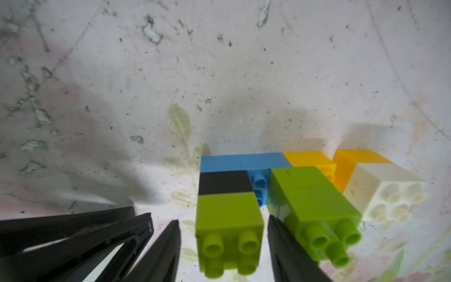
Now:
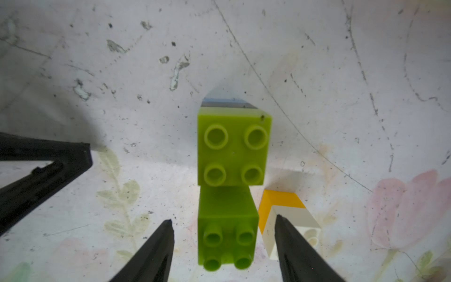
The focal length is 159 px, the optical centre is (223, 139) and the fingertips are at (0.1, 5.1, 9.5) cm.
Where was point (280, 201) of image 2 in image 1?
[365, 159]
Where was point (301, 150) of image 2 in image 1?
[395, 101]
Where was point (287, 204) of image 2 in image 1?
[375, 160]
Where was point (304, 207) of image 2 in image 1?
[394, 163]
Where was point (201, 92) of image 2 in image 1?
[294, 28]
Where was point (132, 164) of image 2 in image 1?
[204, 125]
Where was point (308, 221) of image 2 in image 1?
[408, 175]
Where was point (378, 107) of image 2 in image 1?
out of view
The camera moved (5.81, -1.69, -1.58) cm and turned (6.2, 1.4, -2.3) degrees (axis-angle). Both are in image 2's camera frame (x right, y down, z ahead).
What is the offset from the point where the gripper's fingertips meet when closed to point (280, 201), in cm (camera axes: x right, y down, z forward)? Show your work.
Match in image 1: (365, 159)
Lens distortion: small
Without the rotation = (365, 159) rotated by (-6.2, -1.4, 2.3) degrees = (360, 182)
Disparity in x = 360 - 280 = 80 px
Pixels from centre = 360 - 223 = 137 px
Depth = (focal length · move right - pixels from centre · move ahead) / disparity = (159 · 5.81 - 137 · (-1.58)) / 80 = (923.79 - (-216.46)) / 80 = 1140.25 / 80 = 14.3 cm
Right of the camera ≈ 5.1 cm
Down from the camera ≈ 5.2 cm
From the fingertips = (right, down, depth) - fingertips = (5.1, 5.2, 14.3) - (0.1, 5.1, 9.5) = (5.0, 0.1, 4.8) cm
Between the fingers? no
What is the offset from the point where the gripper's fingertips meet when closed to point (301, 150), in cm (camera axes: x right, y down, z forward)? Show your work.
Match in image 1: (395, 101)
Lens distortion: small
Without the rotation = (395, 101) rotated by (-6.2, -1.4, 2.3) degrees = (385, 126)
Disparity in x = 385 - 301 = 84 px
Pixels from centre = 385 - 223 = 162 px
Depth = (focal length · move right - pixels from centre · move ahead) / disparity = (159 · 5.81 - 162 · (-1.58)) / 84 = (923.79 - (-255.96)) / 84 = 1179.75 / 84 = 14.0 cm
Right of the camera = (x - centre x) · depth / focal length = (301 - 223) · 14.0 / 159 = 6.9 cm
Down from the camera = (y - centre y) · depth / focal length = (150 - 139) · 14.0 / 159 = 1.0 cm
From the fingertips = (right, down, depth) - fingertips = (6.9, 1.0, 14.0) - (0.1, 5.1, 9.5) = (6.8, -4.1, 4.5) cm
Between the fingers? no
